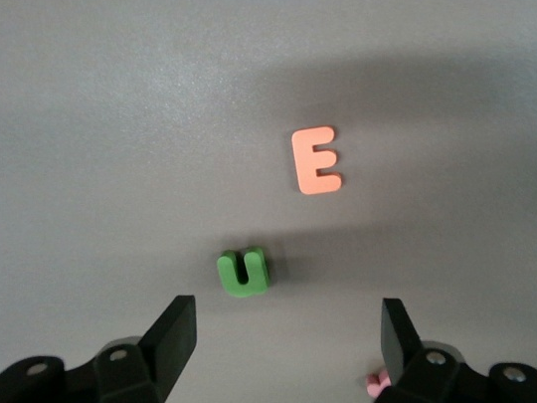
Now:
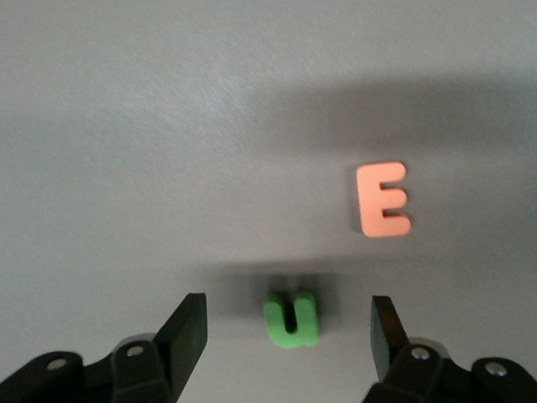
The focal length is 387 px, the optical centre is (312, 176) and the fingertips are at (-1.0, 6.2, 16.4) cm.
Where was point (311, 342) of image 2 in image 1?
[262, 291]
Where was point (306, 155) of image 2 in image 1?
[248, 124]
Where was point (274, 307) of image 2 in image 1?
[226, 261]
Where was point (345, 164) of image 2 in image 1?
[282, 131]
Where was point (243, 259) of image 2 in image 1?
[199, 223]
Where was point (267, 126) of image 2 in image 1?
[217, 102]
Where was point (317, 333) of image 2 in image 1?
[267, 283]
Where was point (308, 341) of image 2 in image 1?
[259, 290]
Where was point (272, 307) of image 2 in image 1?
[225, 261]
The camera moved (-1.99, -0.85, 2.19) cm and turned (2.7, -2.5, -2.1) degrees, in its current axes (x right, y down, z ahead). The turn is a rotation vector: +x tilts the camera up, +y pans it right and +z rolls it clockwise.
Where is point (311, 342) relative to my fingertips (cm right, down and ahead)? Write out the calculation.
Same point in image 1: (262, 291)
Lens distortion: small
With the camera's turn undone = (262, 291) rotated by (-2.7, 2.5, 2.1) degrees = (274, 309)
Parallax in x = 274 - 311 = -37 px
Pixels from centre = 274 - 312 = -38 px
Depth = (focal length * move right - pixels from centre * move ahead) / parallax = (387 * (-1.99) - (-38) * 2.19) / (-37) = (-770.13 - (-83.22)) / (-37) = -686.91 / (-37) = 18.6 cm
Right of the camera = (x - centre x) * depth / focal length = (311 - 312) * 18.6 / 387 = 0.0 cm
Down from the camera = (y - centre y) * depth / focal length = (342 - 176) * 18.6 / 387 = 8.0 cm
From the fingertips = (right, down, depth) - fingertips = (0.0, 8.0, 18.6) - (-1.0, 6.2, 16.4) = (1.0, 1.8, 2.2) cm
Between the fingers? no
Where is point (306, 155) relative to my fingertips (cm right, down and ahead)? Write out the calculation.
Same point in image 1: (248, 124)
Lens distortion: small
With the camera's turn undone = (248, 124) rotated by (-2.7, 2.5, 2.1) degrees = (267, 141)
Parallax in x = 267 - 306 = -39 px
Pixels from centre = 267 - 312 = -45 px
Depth = (focal length * move right - pixels from centre * move ahead) / parallax = (387 * (-1.99) - (-45) * 2.19) / (-39) = (-770.13 - (-98.55)) / (-39) = -671.58 / (-39) = 17.2 cm
Right of the camera = (x - centre x) * depth / focal length = (306 - 312) * 17.2 / 387 = -0.3 cm
Down from the camera = (y - centre y) * depth / focal length = (155 - 176) * 17.2 / 387 = -0.9 cm
From the fingertips = (right, down, depth) - fingertips = (-0.3, -0.9, 17.2) - (-1.0, 6.2, 16.4) = (0.7, -7.1, 0.8) cm
Between the fingers? no
